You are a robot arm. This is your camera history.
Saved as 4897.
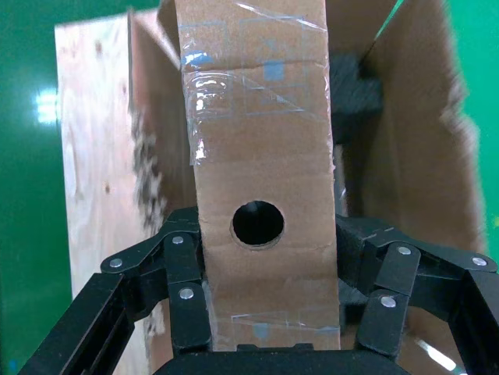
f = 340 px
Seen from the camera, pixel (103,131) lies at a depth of 19.6 inches.
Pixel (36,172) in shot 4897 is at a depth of 20.2 inches.
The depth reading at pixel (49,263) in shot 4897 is 20.3 inches.
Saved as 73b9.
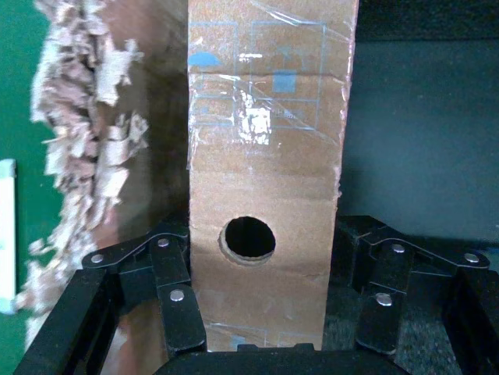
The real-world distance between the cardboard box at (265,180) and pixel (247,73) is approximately 1.5 inches.
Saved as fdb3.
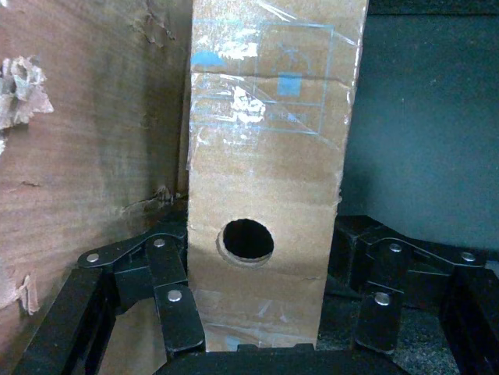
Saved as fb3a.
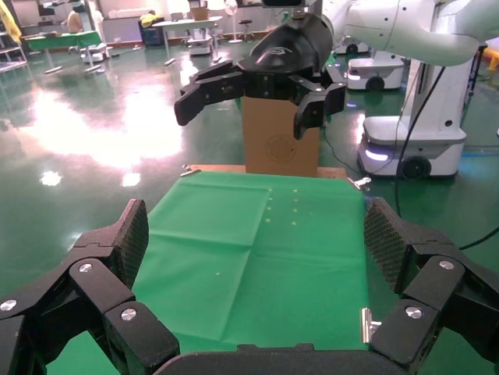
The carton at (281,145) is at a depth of 73.1 inches.
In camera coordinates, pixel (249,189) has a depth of 41.5 inches.
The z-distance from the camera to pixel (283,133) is 71.8 inches.
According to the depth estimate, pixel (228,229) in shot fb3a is 35.0 inches from the camera.
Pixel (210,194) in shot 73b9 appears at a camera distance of 4.9 inches.
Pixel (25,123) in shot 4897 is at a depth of 20.2 inches.
